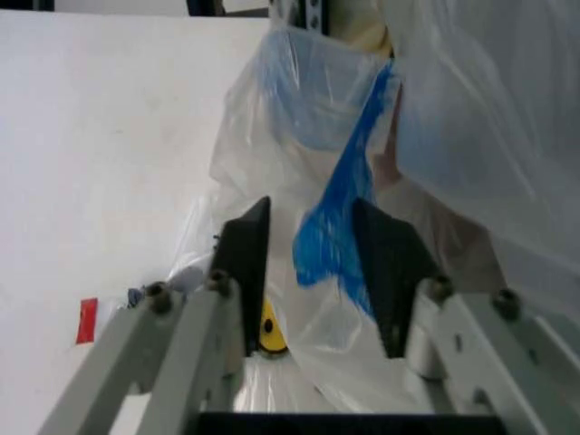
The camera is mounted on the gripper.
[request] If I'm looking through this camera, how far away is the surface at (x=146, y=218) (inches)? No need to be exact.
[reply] 20
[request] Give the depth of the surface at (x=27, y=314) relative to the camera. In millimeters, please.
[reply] 441
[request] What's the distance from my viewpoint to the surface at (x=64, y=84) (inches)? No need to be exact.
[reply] 23
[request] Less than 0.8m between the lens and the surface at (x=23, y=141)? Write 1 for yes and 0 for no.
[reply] 1
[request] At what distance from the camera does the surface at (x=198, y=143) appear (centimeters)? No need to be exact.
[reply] 56
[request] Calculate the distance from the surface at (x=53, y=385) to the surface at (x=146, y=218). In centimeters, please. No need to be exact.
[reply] 22
